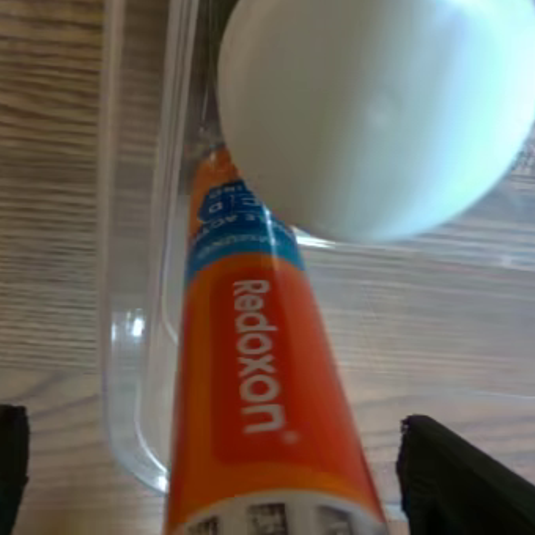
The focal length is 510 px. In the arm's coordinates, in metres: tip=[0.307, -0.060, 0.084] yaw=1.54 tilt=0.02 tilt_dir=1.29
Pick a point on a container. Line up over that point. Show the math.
Container: at (518, 323)
Going straight down, the gripper lands at: (203, 230)
Gap right in the image ≈ 0.123 m
Gap up in the image ≈ -0.040 m
Image right, in the arm's axes = (cos(yaw), sin(yaw)) = (cos(1.54), sin(1.54)) = (0.031, 1.000)
Image up, in the arm's axes = (-sin(yaw), cos(yaw)) = (-1.000, 0.031)
Move = gap right · image right + gap up · image up = 0.123 · (0.031, 1.000) + (-0.040) · (-1.000, 0.031) = (0.044, 0.122) m
New position = tip + move = (0.307, -0.060) + (0.044, 0.122) = (0.351, 0.062) m
Length of the move = √(0.044² + 0.122²) = 0.130 m
Lined up before moving (within 0.02 m)? 0.130 ≥ 0.02, so no
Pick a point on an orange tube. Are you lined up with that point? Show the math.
Orange tube: at (269, 471)
Going straight down, the gripper lands at: (203, 230)
Gap right in the image ≈ 0.007 m
Gap up in the image ≈ 0.027 m (measured parallel to the ground, though from here the point appears below the landing spot)
Image right, in the arm's axes = (cos(yaw), sin(yaw)) = (cos(1.54), sin(1.54)) = (0.031, 1.000)
Image up, in the arm's axes = (-sin(yaw), cos(yaw)) = (-1.000, 0.031)
Move = gap right · image right + gap up · image up = 0.007 · (0.031, 1.000) + 0.027 · (-1.000, 0.031) = (-0.027, 0.008) m
New position = tip + move = (0.307, -0.060) + (-0.027, 0.008) = (0.280, -0.052) m
Length of the move = √((-0.027)² + 0.008²) = 0.028 m
Lined up (within 0.02 m)? 0.028 ≥ 0.02, so no
